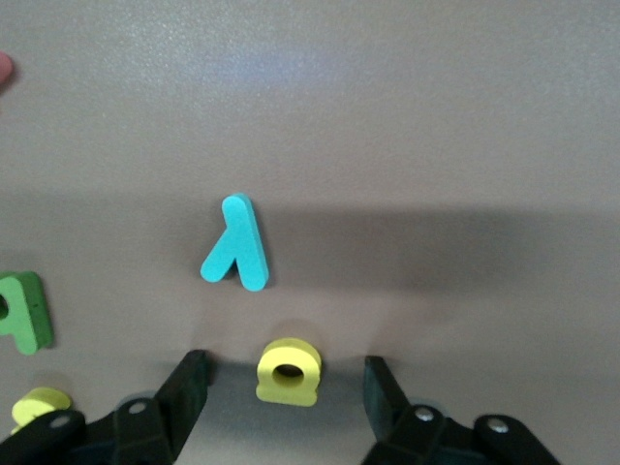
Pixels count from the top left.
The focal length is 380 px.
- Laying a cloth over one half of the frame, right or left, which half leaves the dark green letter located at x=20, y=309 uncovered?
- Right
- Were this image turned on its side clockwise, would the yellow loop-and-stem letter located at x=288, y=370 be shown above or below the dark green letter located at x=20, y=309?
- Below
